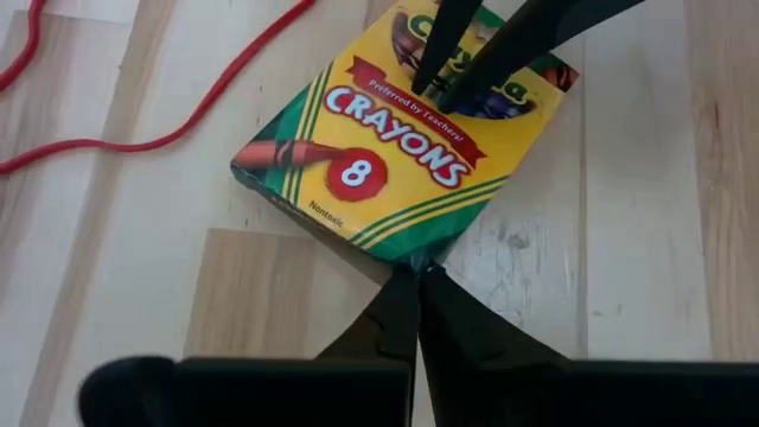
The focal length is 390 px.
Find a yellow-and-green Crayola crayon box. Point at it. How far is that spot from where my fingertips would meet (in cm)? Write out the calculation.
Where the fingertips would meet: at (417, 281), depth ≈ 10.9 cm
Yellow-and-green Crayola crayon box: at (388, 170), depth ≈ 11.4 cm
Ahead = object depth - fingertip depth = 11.4 - 10.9 = 0.5 cm
Right of the fingertips ≈ -0.8 cm
Down from the fingertips ≈ -3.2 cm
Total distance = sqrt(ahead^2 + right^2 + down^2) = sqrt(0.5^2 + (-0.8)^2 + (-3.2)^2) = 3.3 cm
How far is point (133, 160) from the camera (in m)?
0.138
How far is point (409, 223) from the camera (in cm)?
11.0
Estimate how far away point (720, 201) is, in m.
0.148
